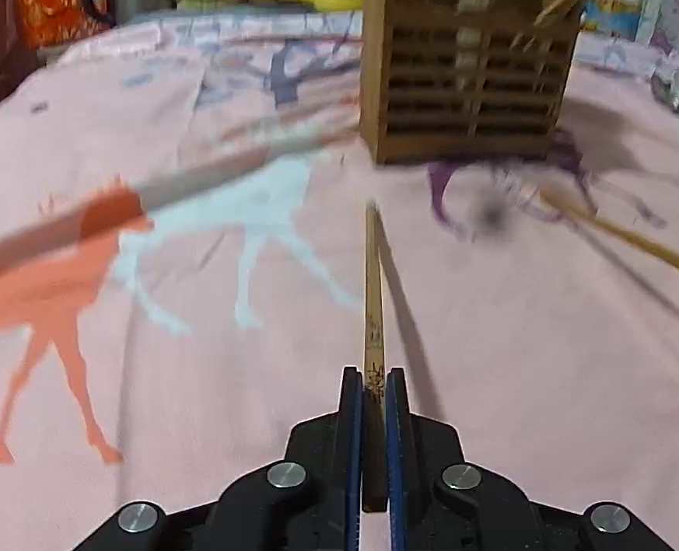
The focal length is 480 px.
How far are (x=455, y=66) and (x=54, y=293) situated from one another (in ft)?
0.91

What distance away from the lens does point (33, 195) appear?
286 millimetres

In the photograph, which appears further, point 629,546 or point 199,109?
point 199,109

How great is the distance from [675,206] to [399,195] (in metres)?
0.22

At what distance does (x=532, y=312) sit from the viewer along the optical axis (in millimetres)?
223

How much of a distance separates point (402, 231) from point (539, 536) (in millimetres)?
218

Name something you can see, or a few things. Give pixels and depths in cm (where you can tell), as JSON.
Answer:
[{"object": "pink tablecloth", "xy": [217, 395], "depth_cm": 18.4}, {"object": "brown slatted wooden utensil holder", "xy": [470, 88], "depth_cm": 29.9}, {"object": "blurred long stick", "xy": [373, 291]}]

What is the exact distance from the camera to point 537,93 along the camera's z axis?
308 millimetres

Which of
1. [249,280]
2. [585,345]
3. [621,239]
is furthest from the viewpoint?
[621,239]

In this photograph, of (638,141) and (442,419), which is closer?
(442,419)

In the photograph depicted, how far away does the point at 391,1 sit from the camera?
0.25m

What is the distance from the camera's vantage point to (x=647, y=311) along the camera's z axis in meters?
0.22

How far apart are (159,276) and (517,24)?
26.9 centimetres

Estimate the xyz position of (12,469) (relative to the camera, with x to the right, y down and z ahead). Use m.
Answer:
(-0.132, 0.077, 0.147)

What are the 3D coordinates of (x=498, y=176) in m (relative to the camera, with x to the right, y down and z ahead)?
(0.109, -0.068, 0.310)

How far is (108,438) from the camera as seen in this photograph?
0.541 feet

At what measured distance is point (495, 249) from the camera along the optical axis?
25.9cm

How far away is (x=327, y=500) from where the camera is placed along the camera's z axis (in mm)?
78
